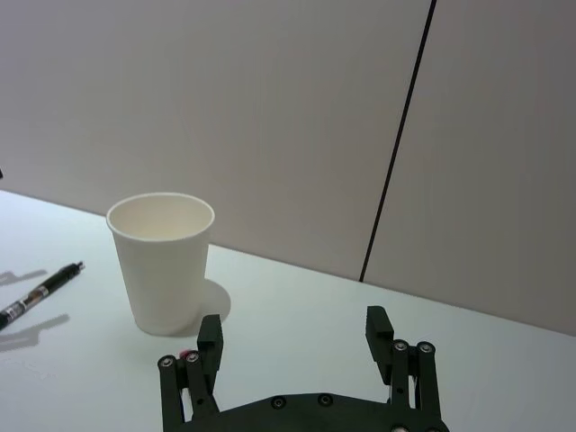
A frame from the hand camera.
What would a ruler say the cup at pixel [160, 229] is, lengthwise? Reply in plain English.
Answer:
close to 13.1 centimetres
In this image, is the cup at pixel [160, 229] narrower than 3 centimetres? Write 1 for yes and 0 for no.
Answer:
0
